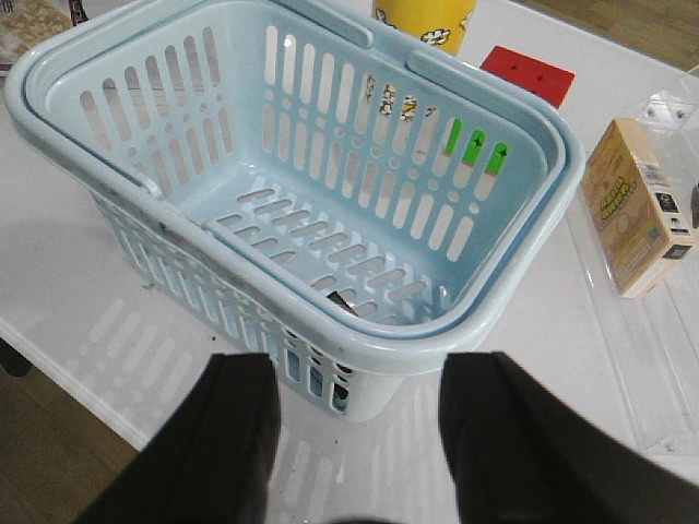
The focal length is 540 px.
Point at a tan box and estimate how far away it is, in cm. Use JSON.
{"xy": [644, 231], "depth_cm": 46.2}
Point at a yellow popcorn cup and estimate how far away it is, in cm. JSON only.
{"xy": [438, 22], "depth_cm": 51.6}
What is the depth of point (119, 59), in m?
0.369
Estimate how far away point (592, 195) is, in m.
0.548
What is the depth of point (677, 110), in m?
0.528
